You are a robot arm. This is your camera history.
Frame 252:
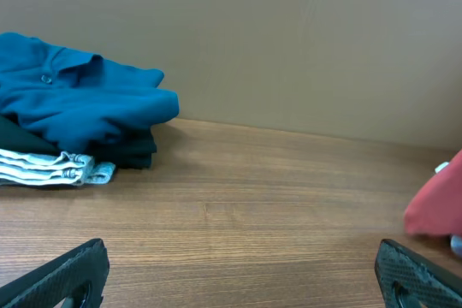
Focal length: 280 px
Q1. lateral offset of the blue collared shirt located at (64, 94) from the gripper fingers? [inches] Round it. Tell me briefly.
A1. Close to 9 inches to the left.

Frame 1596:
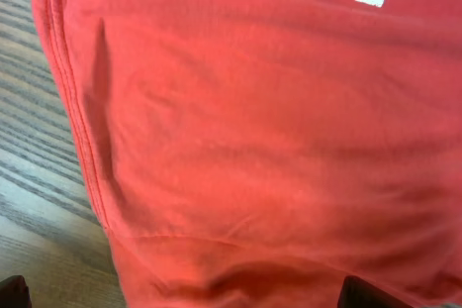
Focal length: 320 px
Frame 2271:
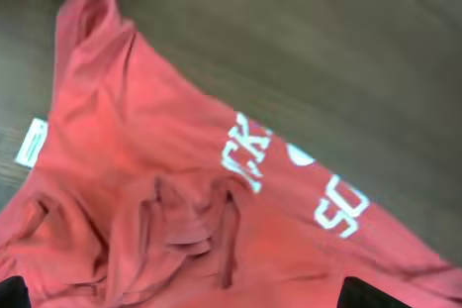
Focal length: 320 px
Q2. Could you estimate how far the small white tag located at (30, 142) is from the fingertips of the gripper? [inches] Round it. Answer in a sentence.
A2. It's 7 inches.

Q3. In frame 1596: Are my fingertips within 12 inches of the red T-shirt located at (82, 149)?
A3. Yes.

